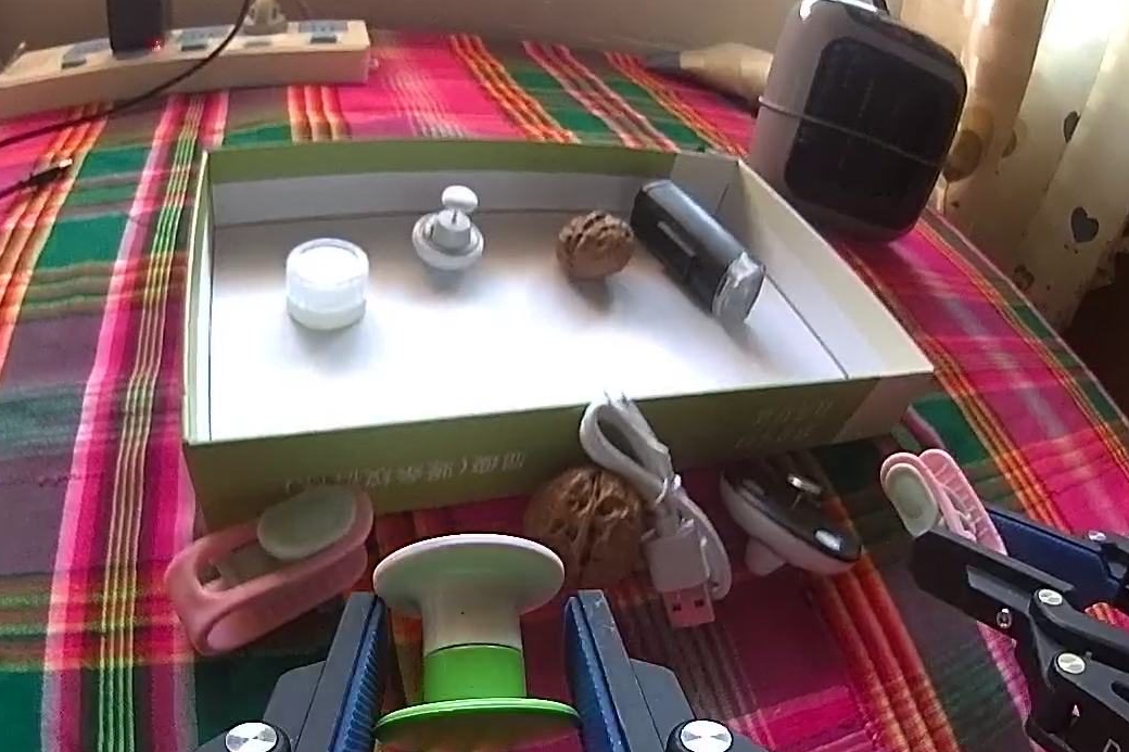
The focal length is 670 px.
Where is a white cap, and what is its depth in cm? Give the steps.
Position in the image: (328, 284)
Edge pixels: (286, 285), (368, 285)
Size in pixels = 368 - 286 = 82 px
Physical size ~ 2.6 cm
Depth = focal length * physical size / size in pixels = 670 * 2.6 / 82 = 21.2 cm
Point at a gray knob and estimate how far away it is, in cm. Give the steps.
Position in the image: (449, 236)
Edge pixels: (412, 235), (477, 225)
Size in pixels = sqrt((477 - 412)**2 + (235 - 225)**2) = 66 px
Physical size ~ 2.4 cm
Depth = focal length * physical size / size in pixels = 670 * 2.4 / 66 = 24.4 cm
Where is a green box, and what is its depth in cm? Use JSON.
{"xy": [474, 453], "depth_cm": 15.6}
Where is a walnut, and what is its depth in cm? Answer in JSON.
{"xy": [588, 523], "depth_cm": 14.4}
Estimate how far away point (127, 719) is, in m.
0.124
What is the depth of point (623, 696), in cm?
8.8
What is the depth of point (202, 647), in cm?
13.0
